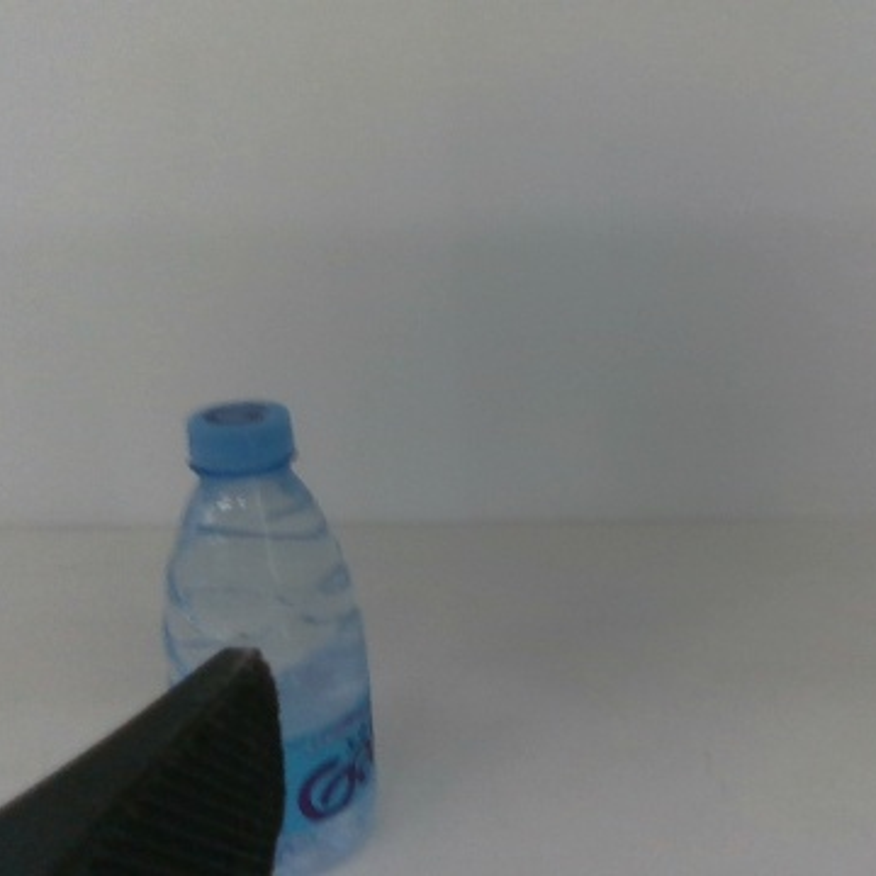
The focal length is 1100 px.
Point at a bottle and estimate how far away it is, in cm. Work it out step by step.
Location: (259, 592)
Edge pixels: (169, 656), (361, 622)
Size in the image = √((361 - 169)² + (656 - 622)²) = 195 px
Physical size ≈ 6.2 cm
Depth = focal length × physical size / size in the image = 1100 × 6.2 / 195 = 35.0 cm
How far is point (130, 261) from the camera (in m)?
0.597
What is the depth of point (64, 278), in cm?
60.0
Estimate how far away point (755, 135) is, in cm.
57.4
